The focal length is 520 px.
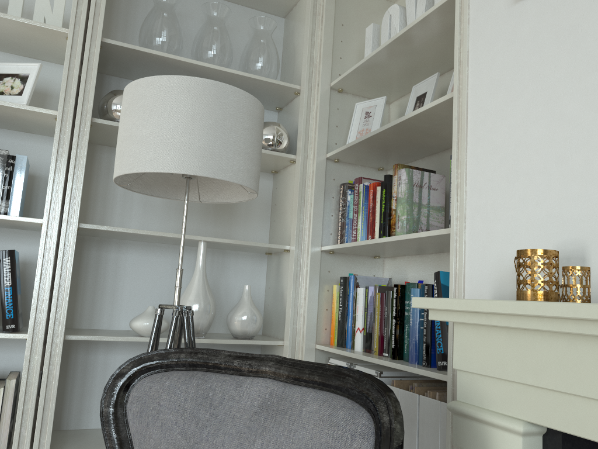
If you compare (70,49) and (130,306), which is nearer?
(70,49)

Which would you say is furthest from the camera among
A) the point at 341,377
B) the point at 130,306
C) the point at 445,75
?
the point at 130,306

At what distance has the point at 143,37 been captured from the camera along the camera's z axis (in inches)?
88.3

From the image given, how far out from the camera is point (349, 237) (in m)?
2.17

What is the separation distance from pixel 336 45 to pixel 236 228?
976 millimetres

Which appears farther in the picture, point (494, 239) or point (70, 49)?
point (70, 49)

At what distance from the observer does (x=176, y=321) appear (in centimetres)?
146

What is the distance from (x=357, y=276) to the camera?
2066 millimetres

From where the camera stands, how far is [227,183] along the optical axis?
1767 mm

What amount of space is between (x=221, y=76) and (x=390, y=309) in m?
1.25

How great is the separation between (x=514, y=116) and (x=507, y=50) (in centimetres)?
18

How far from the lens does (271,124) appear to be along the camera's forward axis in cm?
229

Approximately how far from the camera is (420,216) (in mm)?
1857

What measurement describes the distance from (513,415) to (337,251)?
131 cm

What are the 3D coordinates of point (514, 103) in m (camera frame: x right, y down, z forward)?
(0.52, -0.29, 1.25)

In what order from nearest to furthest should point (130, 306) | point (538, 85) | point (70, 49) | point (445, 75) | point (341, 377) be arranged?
1. point (341, 377)
2. point (538, 85)
3. point (70, 49)
4. point (445, 75)
5. point (130, 306)

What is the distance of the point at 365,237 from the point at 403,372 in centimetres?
53

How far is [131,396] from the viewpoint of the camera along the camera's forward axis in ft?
4.19

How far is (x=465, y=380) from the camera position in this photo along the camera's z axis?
106 cm

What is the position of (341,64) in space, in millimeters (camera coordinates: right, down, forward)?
(194, -733, 2376)

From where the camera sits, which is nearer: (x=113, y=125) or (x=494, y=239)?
(x=494, y=239)

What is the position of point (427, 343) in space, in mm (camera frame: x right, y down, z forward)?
(393, 364, 1586)

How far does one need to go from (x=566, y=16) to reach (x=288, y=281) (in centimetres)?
145
